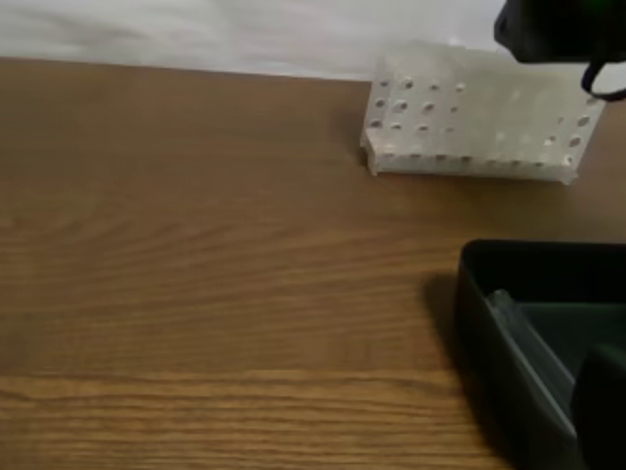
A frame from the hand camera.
(1) Compared with the jaws, is the white rack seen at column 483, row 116 on the left or the right?
Solution: right
(2) Advance the TCP 30 inches along its approach direction: would it remain short of the white rack? (Y/N)
Solution: N
